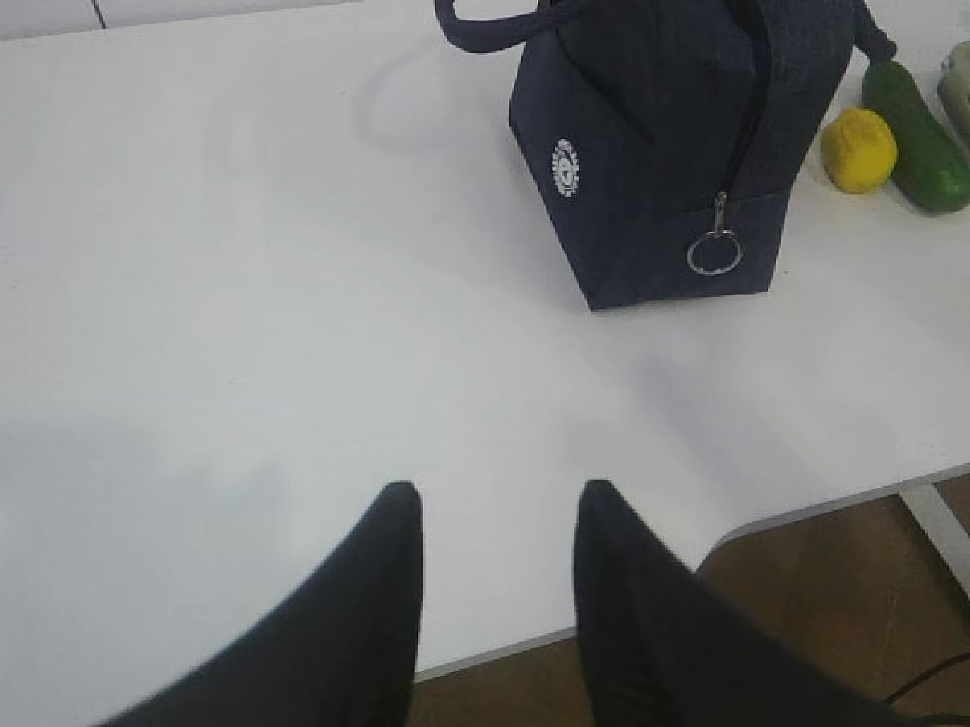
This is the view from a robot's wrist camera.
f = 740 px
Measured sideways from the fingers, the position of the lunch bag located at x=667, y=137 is 3.1 inches to the right.
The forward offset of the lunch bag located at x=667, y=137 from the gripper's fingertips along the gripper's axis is 10.1 inches.
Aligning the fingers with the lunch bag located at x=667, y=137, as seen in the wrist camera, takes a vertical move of 1.5 inches up.
